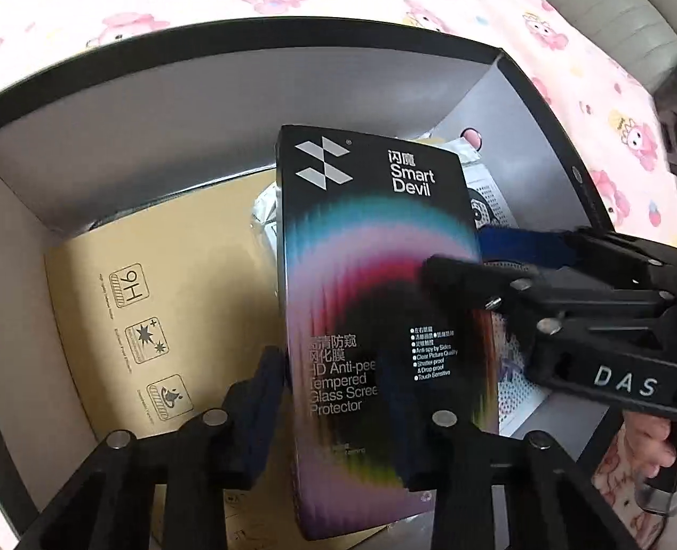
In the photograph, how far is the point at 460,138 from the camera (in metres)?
0.26

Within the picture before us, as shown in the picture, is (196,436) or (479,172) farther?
(479,172)

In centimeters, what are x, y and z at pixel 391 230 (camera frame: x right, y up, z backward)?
(2.5, 2.1, -14.9)

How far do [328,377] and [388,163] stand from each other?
0.11 metres

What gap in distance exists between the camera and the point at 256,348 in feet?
0.57

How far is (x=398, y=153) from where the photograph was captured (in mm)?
161

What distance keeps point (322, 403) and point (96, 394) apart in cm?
13.6

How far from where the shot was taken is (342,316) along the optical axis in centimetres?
13.3

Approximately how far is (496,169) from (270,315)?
0.711 feet

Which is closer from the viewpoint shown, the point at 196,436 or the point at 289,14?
the point at 196,436

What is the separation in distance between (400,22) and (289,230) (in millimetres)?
363

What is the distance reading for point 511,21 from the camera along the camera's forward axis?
353mm

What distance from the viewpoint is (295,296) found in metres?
0.13

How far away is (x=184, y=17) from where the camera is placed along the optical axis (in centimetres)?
21.6

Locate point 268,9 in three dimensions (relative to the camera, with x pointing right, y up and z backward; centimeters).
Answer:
(-7.2, 28.4, -25.8)

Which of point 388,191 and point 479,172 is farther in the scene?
point 479,172

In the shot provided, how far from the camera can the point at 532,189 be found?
0.22 m

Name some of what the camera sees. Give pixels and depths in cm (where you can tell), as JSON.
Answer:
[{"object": "black-rimmed container", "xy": [222, 35]}, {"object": "tan cardboard pack", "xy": [158, 331]}, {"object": "Smart Devil box", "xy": [382, 310], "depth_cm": 13.9}]
